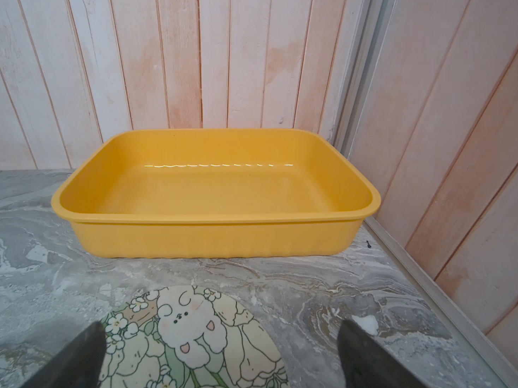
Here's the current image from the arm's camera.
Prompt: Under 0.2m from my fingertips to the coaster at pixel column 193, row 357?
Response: Yes.

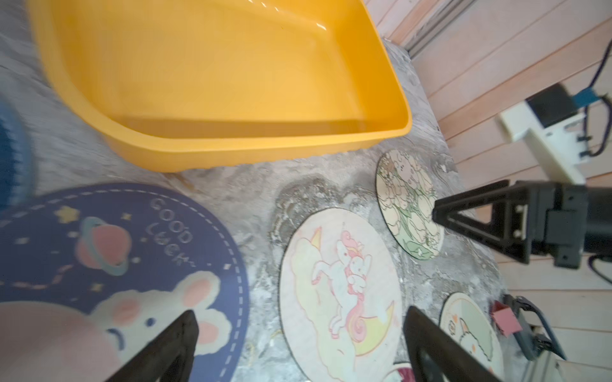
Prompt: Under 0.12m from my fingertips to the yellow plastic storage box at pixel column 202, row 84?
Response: No.

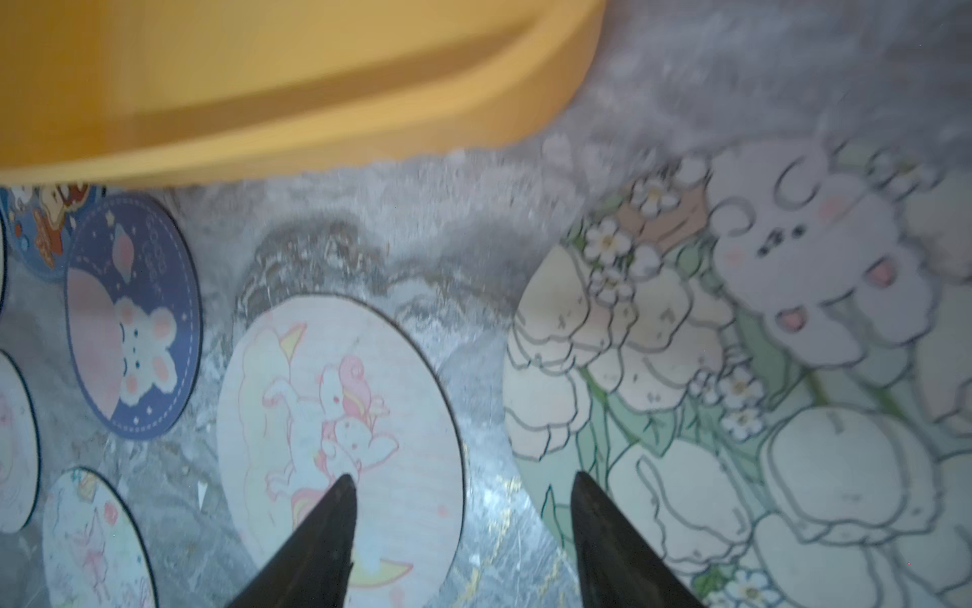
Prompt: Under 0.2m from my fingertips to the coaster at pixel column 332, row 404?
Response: Yes.

